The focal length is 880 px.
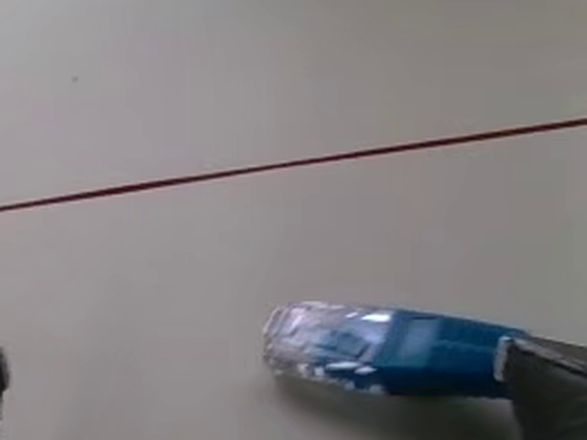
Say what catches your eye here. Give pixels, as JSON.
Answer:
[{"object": "blue Ethernet cable", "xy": [382, 347]}]

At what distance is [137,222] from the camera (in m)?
0.179

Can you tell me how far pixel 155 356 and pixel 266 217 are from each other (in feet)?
0.113

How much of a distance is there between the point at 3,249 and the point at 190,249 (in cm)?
4.6

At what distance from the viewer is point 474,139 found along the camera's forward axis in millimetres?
169

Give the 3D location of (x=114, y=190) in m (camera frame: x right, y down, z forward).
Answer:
(-0.039, -0.006, 0.190)

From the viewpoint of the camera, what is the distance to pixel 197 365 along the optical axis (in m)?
0.149

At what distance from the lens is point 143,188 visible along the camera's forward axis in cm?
18.7

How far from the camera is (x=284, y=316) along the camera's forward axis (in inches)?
5.81

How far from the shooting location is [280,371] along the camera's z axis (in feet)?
0.470

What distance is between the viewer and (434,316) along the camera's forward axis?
132 mm

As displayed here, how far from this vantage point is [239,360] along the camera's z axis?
14.8cm

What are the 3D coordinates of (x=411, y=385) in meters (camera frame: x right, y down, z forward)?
(0.017, 0.024, 0.129)

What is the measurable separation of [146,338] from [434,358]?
2.11 inches
